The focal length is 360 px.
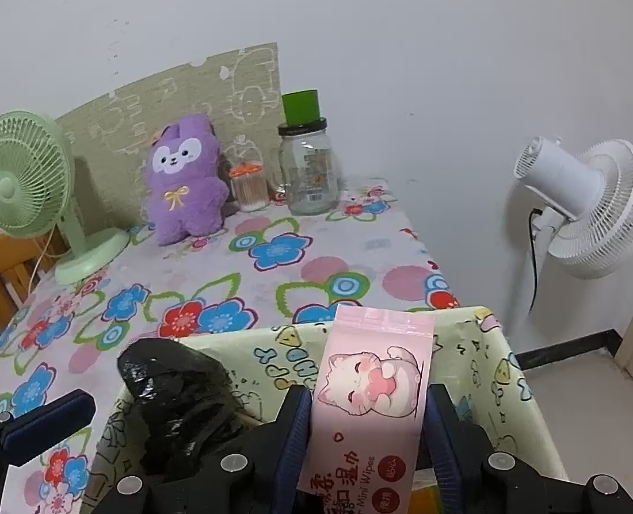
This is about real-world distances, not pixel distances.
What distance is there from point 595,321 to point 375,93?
100.6 cm

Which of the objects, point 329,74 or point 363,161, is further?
point 363,161

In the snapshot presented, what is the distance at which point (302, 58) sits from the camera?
55.1 centimetres

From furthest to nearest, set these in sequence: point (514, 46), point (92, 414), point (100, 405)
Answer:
point (514, 46) → point (100, 405) → point (92, 414)

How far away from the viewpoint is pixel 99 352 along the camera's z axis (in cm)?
34.3

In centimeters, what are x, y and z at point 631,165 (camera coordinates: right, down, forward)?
(50.2, -17.8, 39.7)

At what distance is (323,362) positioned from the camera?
12.2cm

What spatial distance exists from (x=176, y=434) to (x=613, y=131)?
95.8 centimetres

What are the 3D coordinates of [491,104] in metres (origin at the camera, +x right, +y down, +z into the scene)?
(0.326, -0.312, 0.587)

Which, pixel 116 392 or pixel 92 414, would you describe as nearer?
pixel 92 414

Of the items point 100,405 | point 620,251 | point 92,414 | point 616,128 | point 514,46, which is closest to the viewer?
point 92,414

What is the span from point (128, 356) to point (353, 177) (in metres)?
0.575

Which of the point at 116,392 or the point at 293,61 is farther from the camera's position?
the point at 293,61

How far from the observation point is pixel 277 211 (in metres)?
0.580

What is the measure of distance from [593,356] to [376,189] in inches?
42.74

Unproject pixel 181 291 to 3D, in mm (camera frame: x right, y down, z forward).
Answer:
(-169, 39, 418)

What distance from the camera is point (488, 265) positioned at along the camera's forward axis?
0.769 metres

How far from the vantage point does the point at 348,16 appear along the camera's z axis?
51.3cm

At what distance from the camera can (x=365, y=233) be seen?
46.3 cm

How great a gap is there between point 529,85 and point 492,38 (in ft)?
0.407

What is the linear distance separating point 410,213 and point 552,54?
0.474 metres

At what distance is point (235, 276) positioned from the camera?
1.392ft

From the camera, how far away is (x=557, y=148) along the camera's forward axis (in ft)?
1.574
